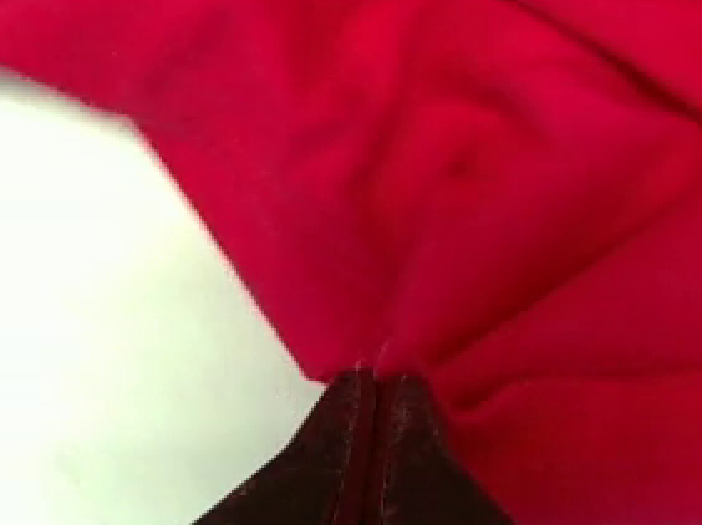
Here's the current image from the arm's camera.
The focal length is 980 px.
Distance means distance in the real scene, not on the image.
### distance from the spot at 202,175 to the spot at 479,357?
~70 millimetres

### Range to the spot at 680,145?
~191 millimetres

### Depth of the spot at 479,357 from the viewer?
~198 millimetres

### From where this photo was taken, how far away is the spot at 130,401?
~234 millimetres

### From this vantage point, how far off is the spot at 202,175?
~212 millimetres

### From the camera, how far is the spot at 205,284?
~225 millimetres

